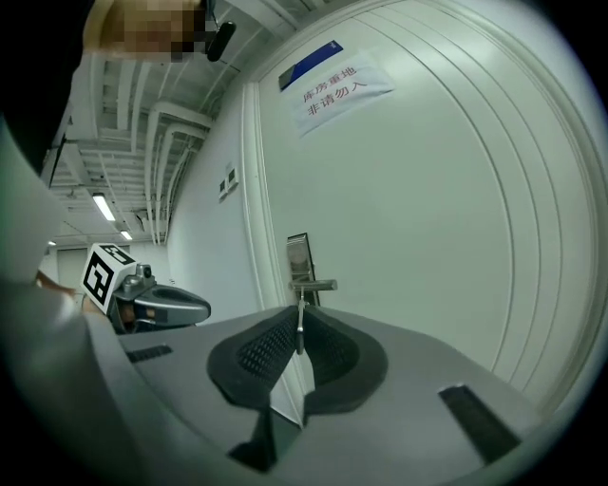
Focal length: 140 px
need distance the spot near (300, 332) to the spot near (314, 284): 8.2 inches.
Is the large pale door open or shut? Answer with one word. Shut
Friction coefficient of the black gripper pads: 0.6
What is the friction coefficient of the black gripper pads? The friction coefficient of the black gripper pads is 0.6.
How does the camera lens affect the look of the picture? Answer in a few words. Strong fisheye distortion with dark corners
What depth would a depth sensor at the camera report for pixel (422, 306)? 8.9 inches.
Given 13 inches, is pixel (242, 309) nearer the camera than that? No.
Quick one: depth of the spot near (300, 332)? 4.0 inches.
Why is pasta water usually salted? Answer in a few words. To season the pasta as it cooks
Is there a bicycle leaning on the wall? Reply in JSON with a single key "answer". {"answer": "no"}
